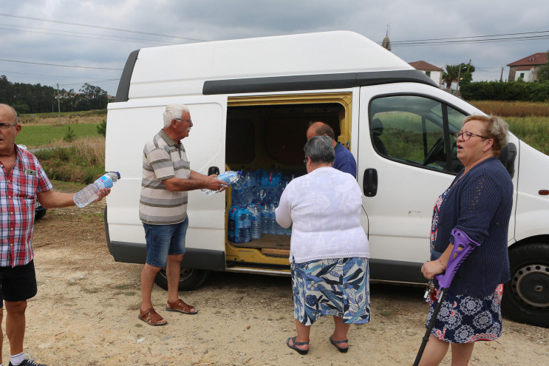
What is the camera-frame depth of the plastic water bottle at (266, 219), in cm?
548.8
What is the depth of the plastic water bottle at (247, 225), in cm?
508.6
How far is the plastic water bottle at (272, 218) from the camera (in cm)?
547.7
